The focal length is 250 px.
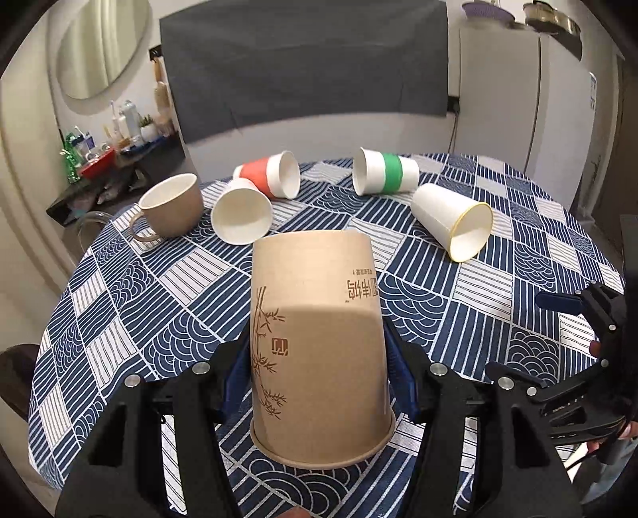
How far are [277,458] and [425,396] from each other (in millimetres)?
63

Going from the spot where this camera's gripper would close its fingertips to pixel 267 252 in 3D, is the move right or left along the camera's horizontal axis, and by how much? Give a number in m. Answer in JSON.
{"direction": "left", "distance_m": 0.018}

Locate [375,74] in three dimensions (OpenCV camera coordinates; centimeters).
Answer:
(22.5, -73.0, 74.5)

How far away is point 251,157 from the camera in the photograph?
0.940m

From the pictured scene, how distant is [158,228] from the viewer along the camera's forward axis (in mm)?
300

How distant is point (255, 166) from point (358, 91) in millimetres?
734

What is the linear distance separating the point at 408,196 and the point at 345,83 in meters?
0.708

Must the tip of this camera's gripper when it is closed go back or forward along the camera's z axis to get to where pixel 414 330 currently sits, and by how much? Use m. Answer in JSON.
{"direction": "forward", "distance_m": 0.067}

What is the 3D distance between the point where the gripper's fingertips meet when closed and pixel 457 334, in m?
0.143

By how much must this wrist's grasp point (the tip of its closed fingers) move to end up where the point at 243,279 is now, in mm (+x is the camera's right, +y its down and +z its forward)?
(-80, -14, 128)

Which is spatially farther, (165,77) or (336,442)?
(165,77)

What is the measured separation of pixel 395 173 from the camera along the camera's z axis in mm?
329

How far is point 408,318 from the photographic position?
0.207 metres

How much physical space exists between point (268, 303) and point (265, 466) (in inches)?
5.37

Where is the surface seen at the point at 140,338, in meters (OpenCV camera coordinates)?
(-0.190, 0.084, 0.204)

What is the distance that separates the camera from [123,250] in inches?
12.68

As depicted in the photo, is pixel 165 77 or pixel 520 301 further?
pixel 165 77

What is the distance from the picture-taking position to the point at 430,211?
0.258 m

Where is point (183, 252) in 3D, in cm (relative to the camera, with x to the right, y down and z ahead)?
(-18.5, -1.1, 30.3)

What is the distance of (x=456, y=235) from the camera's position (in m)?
0.275

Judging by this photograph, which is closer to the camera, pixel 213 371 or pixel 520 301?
pixel 213 371

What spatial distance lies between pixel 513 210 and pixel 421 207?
230 mm

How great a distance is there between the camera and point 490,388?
0.062 metres

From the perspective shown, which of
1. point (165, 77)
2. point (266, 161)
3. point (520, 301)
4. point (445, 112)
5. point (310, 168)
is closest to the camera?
point (520, 301)

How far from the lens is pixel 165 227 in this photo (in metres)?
0.301

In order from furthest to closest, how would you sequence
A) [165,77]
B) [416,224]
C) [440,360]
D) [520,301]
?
[165,77] → [416,224] → [520,301] → [440,360]

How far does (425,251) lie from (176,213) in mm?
327
